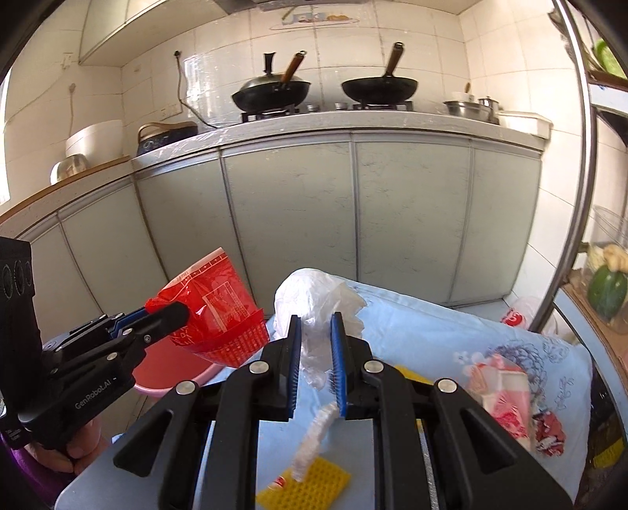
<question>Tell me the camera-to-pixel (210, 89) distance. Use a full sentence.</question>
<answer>Pixel (210, 89) appears at a camera distance of 100.0 centimeters.</answer>
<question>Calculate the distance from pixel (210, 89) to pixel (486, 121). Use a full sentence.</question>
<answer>The straight-line distance between pixel (210, 89) and pixel (486, 121) is 133.5 centimeters.</answer>
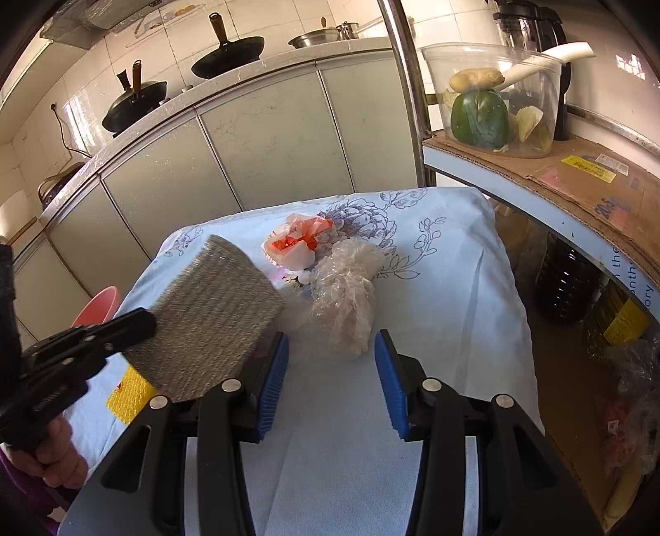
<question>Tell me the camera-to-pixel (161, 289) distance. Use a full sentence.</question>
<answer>Pixel (161, 289) appears at a camera distance of 32.2 centimeters.</answer>
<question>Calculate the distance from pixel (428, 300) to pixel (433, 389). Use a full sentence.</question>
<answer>The straight-line distance between pixel (428, 300) and pixel (433, 389) is 12.2 centimeters.</answer>
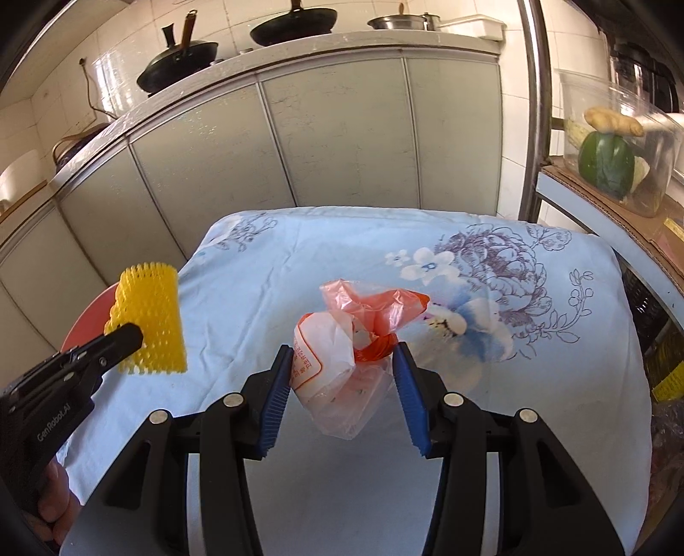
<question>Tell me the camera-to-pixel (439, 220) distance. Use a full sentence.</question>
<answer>Pixel (439, 220) appears at a camera distance of 25.9 centimeters.</answer>
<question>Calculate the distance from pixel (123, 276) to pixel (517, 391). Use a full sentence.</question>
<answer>The straight-line distance between pixel (123, 276) and pixel (517, 391) is 29.2 centimeters.</answer>
